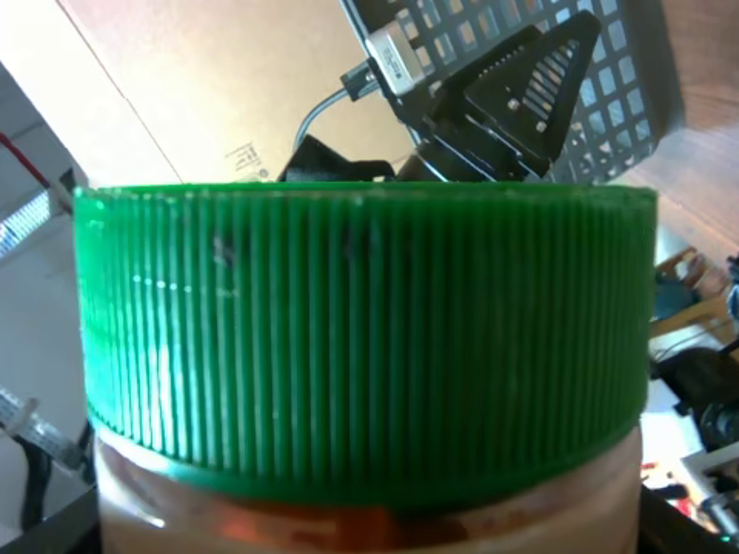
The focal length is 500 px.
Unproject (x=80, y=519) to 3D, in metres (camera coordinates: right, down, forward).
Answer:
(-0.036, 0.030, 0.062)

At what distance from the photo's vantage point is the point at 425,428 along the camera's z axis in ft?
0.180

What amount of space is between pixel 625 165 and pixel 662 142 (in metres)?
0.061

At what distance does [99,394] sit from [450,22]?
0.486 metres

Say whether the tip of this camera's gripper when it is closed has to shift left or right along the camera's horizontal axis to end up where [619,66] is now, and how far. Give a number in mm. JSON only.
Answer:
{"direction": "right", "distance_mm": 259}

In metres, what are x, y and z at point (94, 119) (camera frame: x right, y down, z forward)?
(-0.406, -0.234, 0.741)

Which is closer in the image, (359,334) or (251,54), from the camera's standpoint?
(359,334)

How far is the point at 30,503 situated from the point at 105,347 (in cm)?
431.5

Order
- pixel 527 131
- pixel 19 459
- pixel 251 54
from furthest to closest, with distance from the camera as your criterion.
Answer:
pixel 19 459
pixel 251 54
pixel 527 131

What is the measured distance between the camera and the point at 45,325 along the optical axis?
11.615ft

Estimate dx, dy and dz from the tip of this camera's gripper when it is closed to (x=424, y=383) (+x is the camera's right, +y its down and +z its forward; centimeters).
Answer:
(0.4, -2.3, -4.1)

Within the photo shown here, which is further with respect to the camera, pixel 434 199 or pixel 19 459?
pixel 19 459

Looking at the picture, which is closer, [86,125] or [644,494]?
[644,494]

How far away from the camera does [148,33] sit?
27.01 inches

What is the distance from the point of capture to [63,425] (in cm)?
362.5

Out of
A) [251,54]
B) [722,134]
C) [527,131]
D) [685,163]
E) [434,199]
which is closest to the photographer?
[434,199]

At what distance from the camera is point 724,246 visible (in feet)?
1.817

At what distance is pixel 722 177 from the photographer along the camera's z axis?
1.622ft

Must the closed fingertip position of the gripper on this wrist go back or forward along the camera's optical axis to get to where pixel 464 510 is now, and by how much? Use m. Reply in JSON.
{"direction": "back", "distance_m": 0.037}

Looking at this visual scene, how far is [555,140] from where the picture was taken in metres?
0.307

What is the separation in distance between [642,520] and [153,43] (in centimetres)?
79.7

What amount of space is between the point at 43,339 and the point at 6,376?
0.318m

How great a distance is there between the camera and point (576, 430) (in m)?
0.060

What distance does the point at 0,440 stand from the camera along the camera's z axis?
3.272 metres

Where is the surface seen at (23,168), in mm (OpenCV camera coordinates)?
(-2301, -723, 3336)

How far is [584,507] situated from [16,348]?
4.151 meters

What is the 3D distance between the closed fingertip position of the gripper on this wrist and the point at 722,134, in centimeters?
52.5
